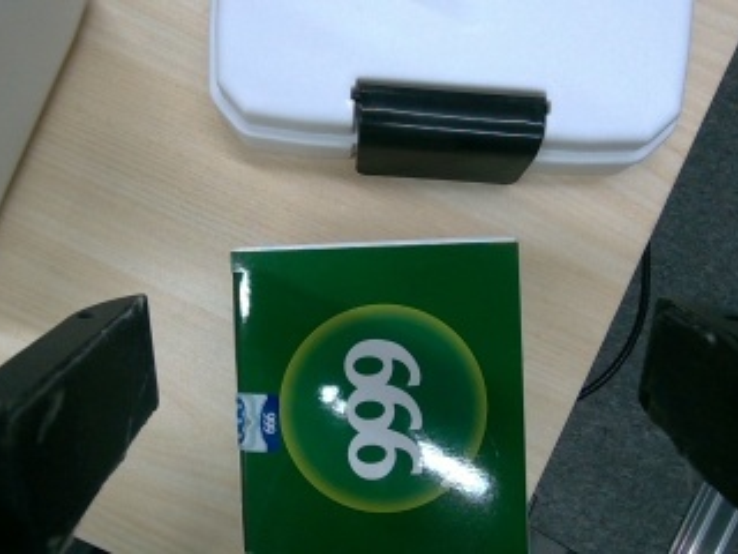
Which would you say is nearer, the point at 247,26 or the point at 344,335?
the point at 344,335

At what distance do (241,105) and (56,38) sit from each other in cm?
7.8

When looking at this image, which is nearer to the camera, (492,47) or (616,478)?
(492,47)

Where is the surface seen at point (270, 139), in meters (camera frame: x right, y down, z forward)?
(-0.037, -0.052, 0.189)

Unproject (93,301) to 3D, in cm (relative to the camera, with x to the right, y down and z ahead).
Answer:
(-11.3, 1.0, 20.0)

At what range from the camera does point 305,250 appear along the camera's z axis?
0.422 feet

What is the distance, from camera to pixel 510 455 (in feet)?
0.436

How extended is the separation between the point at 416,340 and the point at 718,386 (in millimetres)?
67

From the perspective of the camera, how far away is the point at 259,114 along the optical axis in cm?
17.8

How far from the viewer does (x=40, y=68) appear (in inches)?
7.13

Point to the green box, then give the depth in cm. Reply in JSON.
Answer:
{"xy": [381, 393], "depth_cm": 13.0}

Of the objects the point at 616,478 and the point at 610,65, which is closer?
the point at 610,65

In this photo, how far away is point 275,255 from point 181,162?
0.099 meters

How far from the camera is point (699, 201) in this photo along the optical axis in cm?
86.4

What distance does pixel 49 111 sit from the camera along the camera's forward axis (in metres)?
0.198

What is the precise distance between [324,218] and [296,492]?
4.32 inches

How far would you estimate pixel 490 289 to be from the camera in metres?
0.132

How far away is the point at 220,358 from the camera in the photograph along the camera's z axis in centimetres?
20.2
